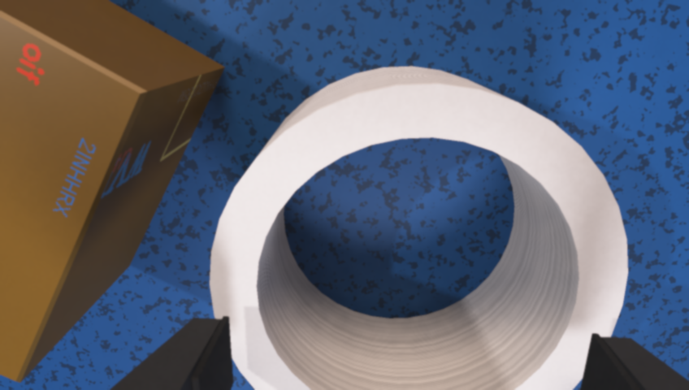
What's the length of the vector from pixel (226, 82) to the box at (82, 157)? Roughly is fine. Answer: 62 mm
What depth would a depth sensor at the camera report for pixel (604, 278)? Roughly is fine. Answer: 114 mm
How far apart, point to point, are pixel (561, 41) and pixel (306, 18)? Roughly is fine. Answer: 75 mm
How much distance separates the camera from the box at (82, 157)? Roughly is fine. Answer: 94 mm
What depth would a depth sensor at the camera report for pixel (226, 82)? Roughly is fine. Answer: 148 mm
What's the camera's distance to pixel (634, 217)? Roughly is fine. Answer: 160 mm
